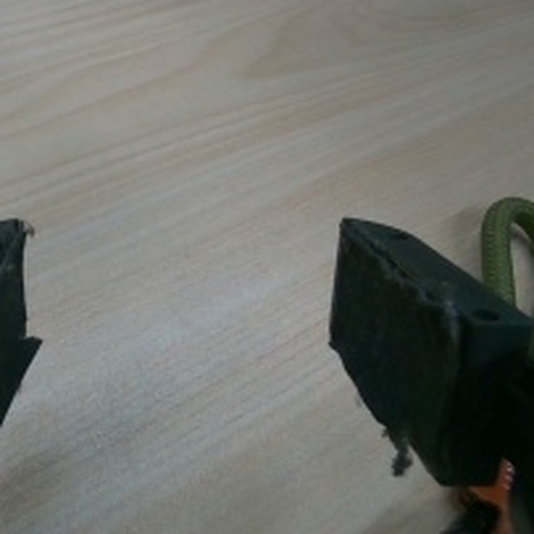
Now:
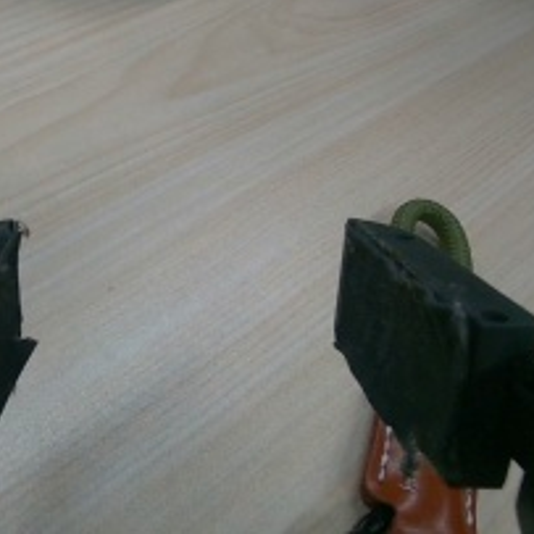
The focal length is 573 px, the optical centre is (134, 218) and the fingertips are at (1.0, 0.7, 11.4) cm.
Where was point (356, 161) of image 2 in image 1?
[442, 157]
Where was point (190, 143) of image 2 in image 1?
[271, 122]
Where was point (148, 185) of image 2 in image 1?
[228, 158]
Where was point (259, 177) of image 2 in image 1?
[341, 162]
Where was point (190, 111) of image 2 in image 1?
[271, 91]
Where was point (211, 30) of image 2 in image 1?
[292, 16]
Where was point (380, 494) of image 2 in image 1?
[483, 493]
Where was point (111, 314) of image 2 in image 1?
[190, 279]
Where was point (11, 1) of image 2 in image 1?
out of view
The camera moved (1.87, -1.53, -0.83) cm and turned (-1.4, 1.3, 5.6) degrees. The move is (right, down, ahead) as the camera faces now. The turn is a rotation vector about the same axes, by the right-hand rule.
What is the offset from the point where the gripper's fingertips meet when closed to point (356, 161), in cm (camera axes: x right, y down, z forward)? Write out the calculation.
In image 1: (442, 157)
Lens distortion: small
With the camera's turn undone = (442, 157) rotated by (1.4, -1.3, -5.6) degrees = (419, 115)
Parallax in x = 419 - 356 = 63 px
Pixels from centre = 419 - 134 = 285 px
Depth = (focal length * move right - pixels from centre * move ahead) / parallax = (573 * 1.87 - 285 * (-0.83)) / 63 = (1071.51 - (-236.55)) / 63 = 1308.06 / 63 = 20.8 cm
Right of the camera = (x - centre x) * depth / focal length = (356 - 134) * 20.8 / 573 = 8.1 cm
Down from the camera = (y - centre y) * depth / focal length = (161 - 218) * 20.8 / 573 = -2.1 cm
From the fingertips = (right, down, depth) - fingertips = (8.1, -2.1, 20.8) - (1.0, 0.7, 11.4) = (7.1, -2.8, 9.4) cm
If I closed now, would that point be between the fingertips? no
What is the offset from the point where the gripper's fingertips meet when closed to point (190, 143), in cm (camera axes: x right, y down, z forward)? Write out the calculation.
In image 1: (271, 122)
Lens distortion: small
With the camera's turn undone = (271, 122) rotated by (1.4, -1.3, -5.6) degrees = (247, 96)
Parallax in x = 247 - 190 = 57 px
Pixels from centre = 247 - 134 = 113 px
Depth = (focal length * move right - pixels from centre * move ahead) / parallax = (573 * 1.87 - 113 * (-0.83)) / 57 = (1071.51 - (-93.79)) / 57 = 1165.3 / 57 = 20.4 cm
Right of the camera = (x - centre x) * depth / focal length = (190 - 134) * 20.4 / 573 = 2.0 cm
Down from the camera = (y - centre y) * depth / focal length = (143 - 218) * 20.4 / 573 = -2.7 cm
From the fingertips = (right, down, depth) - fingertips = (2.0, -2.7, 20.4) - (1.0, 0.7, 11.4) = (1.0, -3.4, 9.0) cm
If I closed now, would that point be between the fingertips? no
